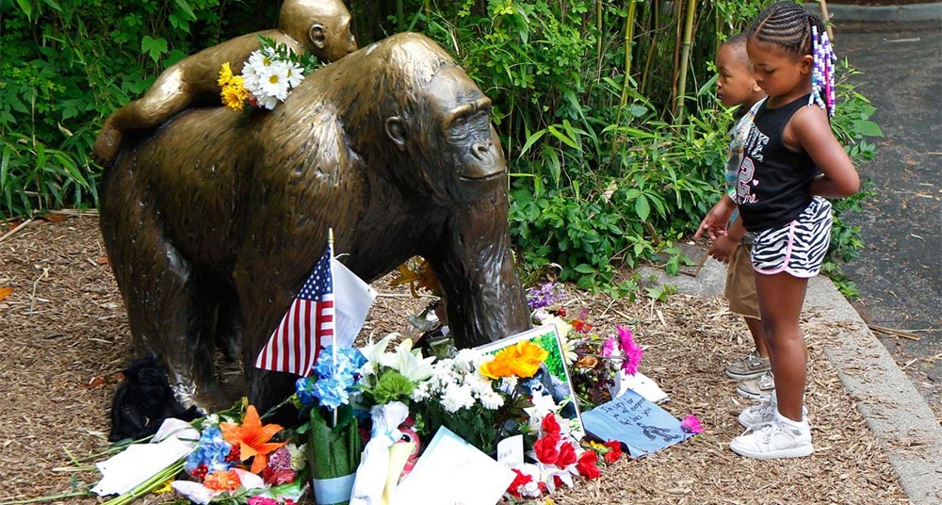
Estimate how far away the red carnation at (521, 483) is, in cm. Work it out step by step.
Edges: (521, 470), (510, 495)
Real size ≈ 7.0 cm
Size in pixels = √((521 − 510)² + (495 − 470)²) = 27 px
Focal length ≈ 1020 px
Depth = focal length × real size / size in pixels = 1020 × 7.0 / 27 = 264.4 cm
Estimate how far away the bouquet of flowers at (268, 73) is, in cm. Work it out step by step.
Edges: (234, 111), (307, 52)
Real size ≈ 23.9 cm
Size in pixels = √((307 − 234)² + (111 − 52)²) = 94 px
Depth = focal length × real size / size in pixels = 1020 × 23.9 / 94 = 259.3 cm
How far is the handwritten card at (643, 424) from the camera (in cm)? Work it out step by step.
Edges: (581, 414), (691, 435)
Real size ≈ 34.5 cm
Size in pixels = √((691 − 581)² + (435 − 414)²) = 112 px
Depth = focal length × real size / size in pixels = 1020 × 34.5 / 112 = 314.2 cm
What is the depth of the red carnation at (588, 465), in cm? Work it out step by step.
Edges: (589, 450), (589, 480)
Real size ≈ 8.5 cm
Size in pixels = 480 − 450 = 30 px
Depth = focal length × real size / size in pixels = 1020 × 8.5 / 30 = 289.0 cm
